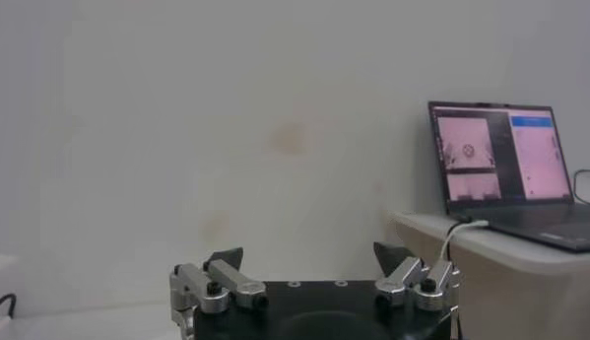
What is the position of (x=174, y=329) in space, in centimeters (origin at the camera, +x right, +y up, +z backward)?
(-19.9, -26.4, -52.8)

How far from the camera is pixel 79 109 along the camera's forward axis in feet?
1.96

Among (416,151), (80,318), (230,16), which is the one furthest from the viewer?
(416,151)

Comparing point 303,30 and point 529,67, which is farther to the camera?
point 529,67

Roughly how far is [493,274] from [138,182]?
0.84 metres

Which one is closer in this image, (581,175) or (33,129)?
(33,129)

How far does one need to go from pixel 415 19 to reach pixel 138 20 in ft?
1.96

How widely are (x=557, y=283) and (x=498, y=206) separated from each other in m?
0.34

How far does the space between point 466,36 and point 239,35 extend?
1.791 ft

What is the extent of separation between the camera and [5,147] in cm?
57.3

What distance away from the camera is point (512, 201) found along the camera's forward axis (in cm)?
71.4

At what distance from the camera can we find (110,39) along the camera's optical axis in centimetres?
60.7

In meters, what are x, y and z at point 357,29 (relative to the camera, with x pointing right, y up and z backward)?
(0.137, 0.310, -0.720)

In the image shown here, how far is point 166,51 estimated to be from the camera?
0.63 meters

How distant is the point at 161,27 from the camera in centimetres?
62.5

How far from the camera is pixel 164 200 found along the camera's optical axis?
0.63 m

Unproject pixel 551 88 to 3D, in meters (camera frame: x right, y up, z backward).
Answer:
(0.674, 0.215, -0.850)

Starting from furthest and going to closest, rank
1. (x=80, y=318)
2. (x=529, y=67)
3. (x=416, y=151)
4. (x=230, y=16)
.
(x=529, y=67), (x=416, y=151), (x=230, y=16), (x=80, y=318)

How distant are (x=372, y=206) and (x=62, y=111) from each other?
650 mm

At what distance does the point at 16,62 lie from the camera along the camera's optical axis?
0.58m

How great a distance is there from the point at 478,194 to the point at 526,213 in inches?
3.68

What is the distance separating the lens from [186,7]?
636 millimetres

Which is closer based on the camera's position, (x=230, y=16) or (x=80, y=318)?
(x=80, y=318)
